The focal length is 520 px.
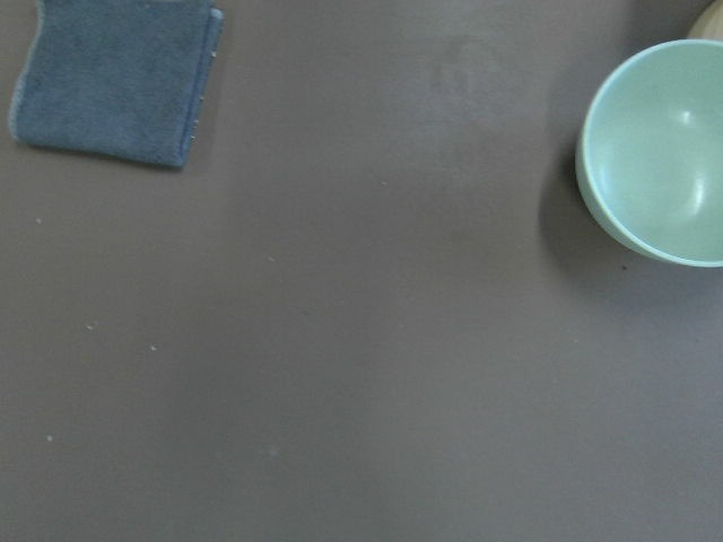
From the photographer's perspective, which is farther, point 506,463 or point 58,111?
point 58,111

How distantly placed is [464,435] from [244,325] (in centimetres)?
16.1

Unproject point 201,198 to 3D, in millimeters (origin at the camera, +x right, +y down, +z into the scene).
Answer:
(-111, -49, 360)

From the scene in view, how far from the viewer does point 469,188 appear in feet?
1.16

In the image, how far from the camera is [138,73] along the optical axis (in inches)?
14.21

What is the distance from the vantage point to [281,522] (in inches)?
13.16

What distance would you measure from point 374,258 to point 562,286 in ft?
0.41

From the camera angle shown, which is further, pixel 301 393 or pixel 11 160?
pixel 11 160

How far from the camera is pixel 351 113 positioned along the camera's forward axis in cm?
36.3

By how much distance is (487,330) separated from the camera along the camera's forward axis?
1.128ft

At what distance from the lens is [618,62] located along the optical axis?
1.184ft

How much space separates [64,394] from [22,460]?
0.05 m

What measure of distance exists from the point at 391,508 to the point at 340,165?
0.749 feet

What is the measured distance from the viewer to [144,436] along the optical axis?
1.126ft

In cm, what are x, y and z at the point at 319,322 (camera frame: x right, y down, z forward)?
(-2.9, 3.5, 34.8)

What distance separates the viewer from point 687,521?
32.7 cm

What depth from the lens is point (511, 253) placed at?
1.144 feet

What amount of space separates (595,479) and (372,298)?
18.3 centimetres

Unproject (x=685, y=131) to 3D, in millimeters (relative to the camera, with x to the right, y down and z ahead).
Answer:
(210, -90, 340)

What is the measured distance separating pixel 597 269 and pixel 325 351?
18.8 cm
